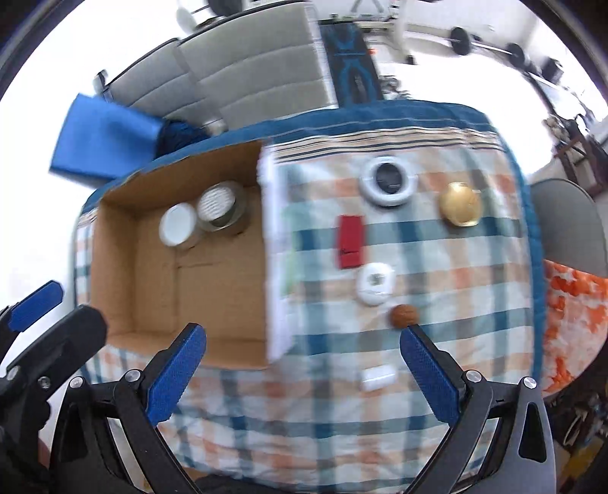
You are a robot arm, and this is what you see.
(1) Is the brown nut located at (404,316) more remote from the camera than the white-lidded jar located at (178,224)?
A) Yes B) No
Solution: B
(2) Give the depth of the gold lid located at (460,205) relative to the camera.
A) 26.1 cm B) 6.8 cm C) 51.3 cm D) 13.3 cm
Solution: A
(3) Camera distance of the checked cloth located at (474,304)?
A) 36.5 cm B) 25.7 cm C) 18.1 cm
Solution: B
(4) What depth does the camera see the surface at (182,91) at?
A) 163.1 cm B) 98.6 cm C) 59.6 cm D) 36.1 cm
Solution: C
